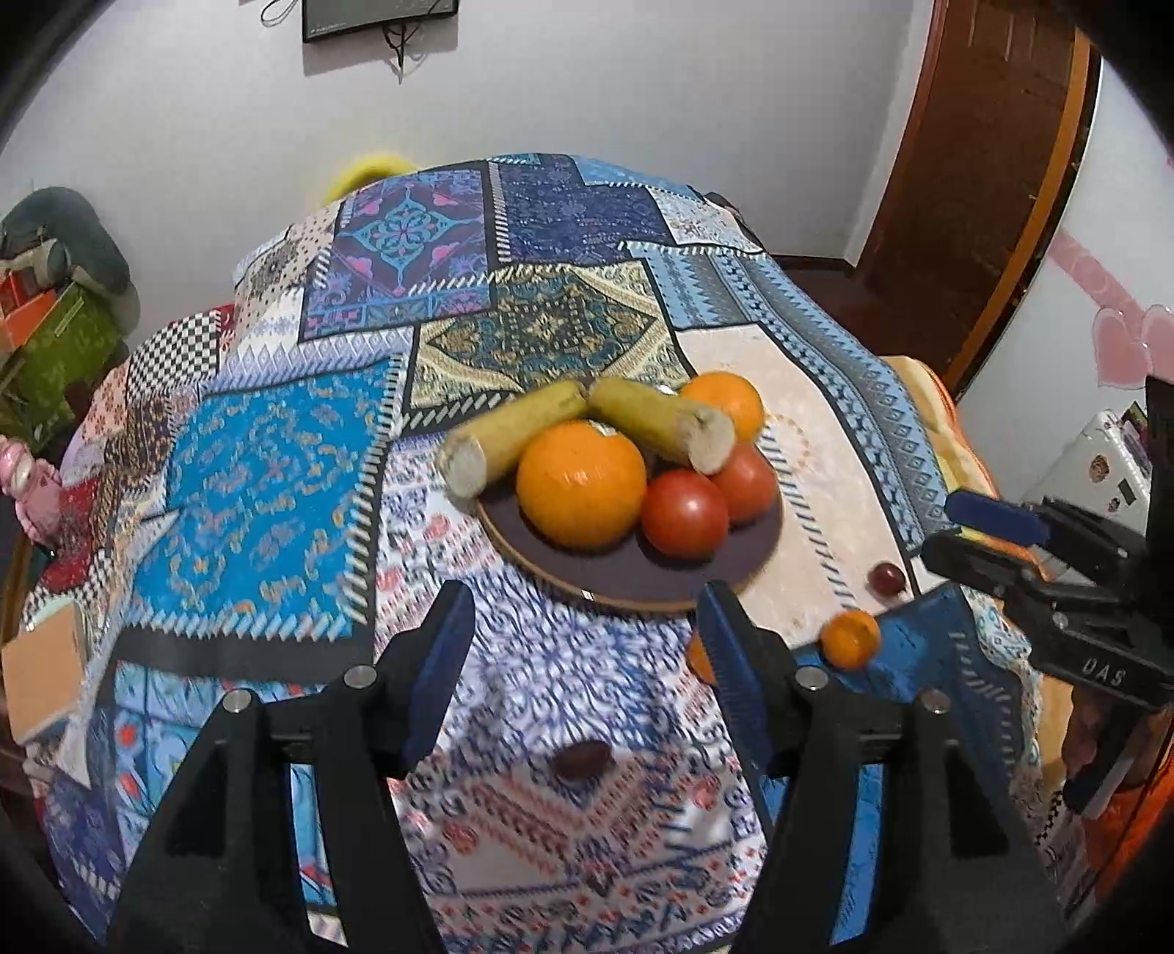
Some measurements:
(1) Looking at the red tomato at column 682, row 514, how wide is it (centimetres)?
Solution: roughly 4.6 cm
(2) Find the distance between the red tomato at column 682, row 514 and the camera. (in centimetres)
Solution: Maybe 22.0 cm.
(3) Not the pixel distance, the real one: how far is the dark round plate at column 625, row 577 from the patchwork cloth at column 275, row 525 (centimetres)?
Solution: Best guess: 21.4 cm.
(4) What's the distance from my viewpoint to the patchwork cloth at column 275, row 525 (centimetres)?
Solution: 23.0 cm, roughly.
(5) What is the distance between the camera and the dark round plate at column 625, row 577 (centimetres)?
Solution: Roughly 22.8 cm.
